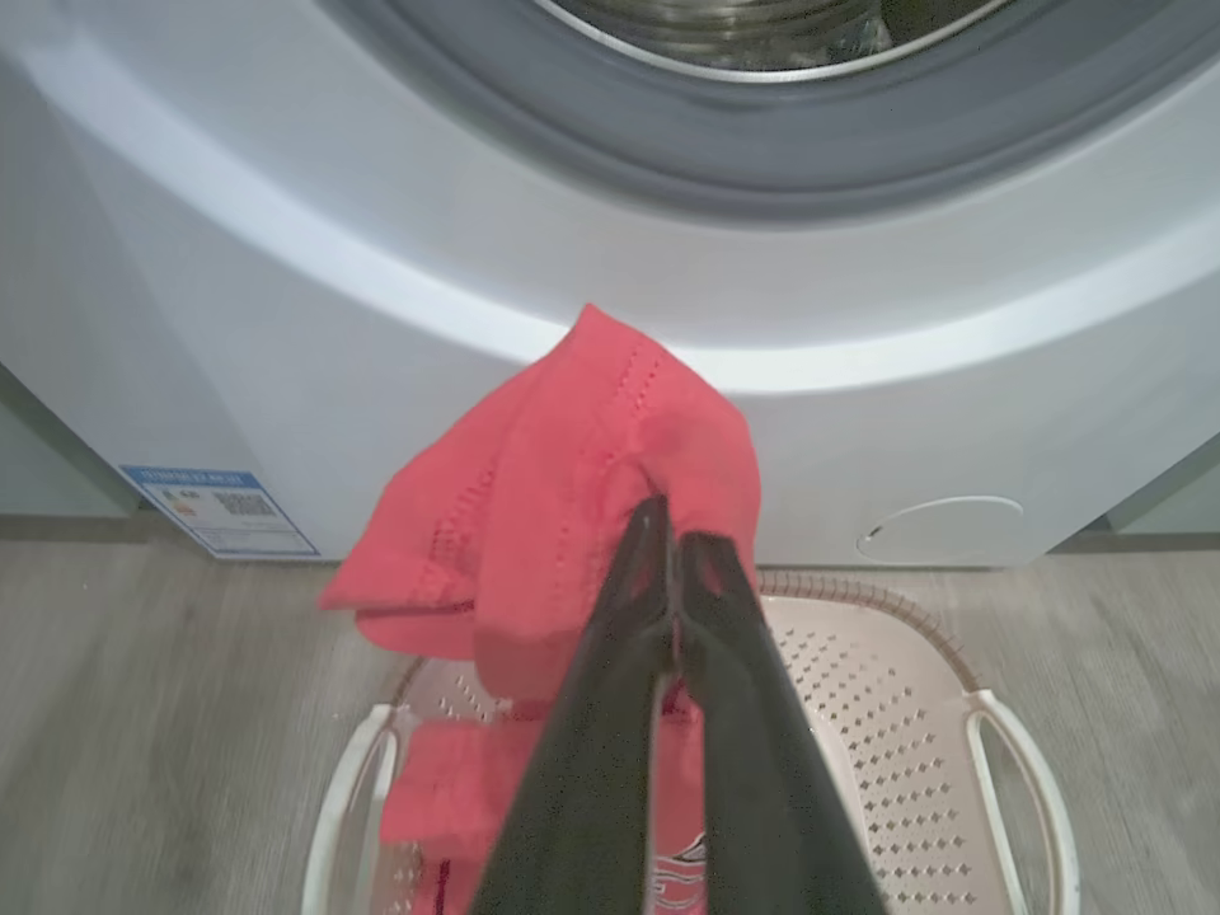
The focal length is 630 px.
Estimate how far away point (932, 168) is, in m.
0.220
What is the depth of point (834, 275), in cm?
26.2
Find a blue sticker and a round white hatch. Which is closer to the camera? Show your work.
Blue sticker: pixel (221, 508), depth ≈ 36.3 cm
Round white hatch: pixel (938, 528), depth ≈ 43.0 cm
Comparison: 36.3 < 43.0
Closer to the camera: blue sticker
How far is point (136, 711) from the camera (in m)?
0.400
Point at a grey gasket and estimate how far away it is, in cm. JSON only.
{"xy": [801, 139], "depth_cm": 22.4}
